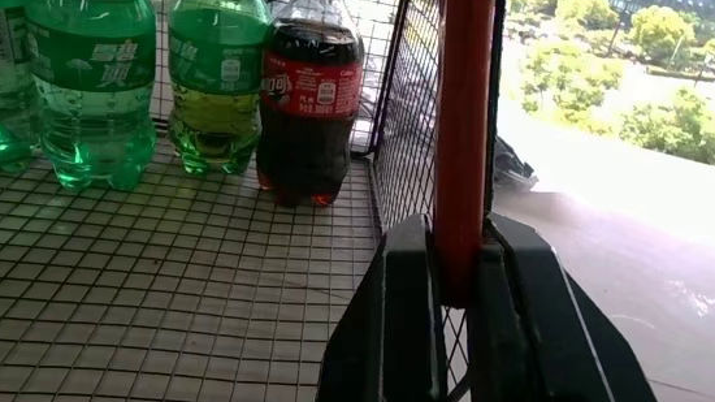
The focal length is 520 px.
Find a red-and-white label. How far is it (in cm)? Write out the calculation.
Pixel: (319, 91)
Endpoints: (261, 81), (359, 92)
Apparent size = sqrt((359 - 261)^2 + (92 - 81)^2) = 99 px
Physical size ≈ 6.0 cm
Distance from the camera = focal length * physical size / apparent size = 520 * 6.0 / 99 = 31.5 cm
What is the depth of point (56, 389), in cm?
19.8
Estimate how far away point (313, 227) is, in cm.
32.9
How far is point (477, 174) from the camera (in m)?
0.081
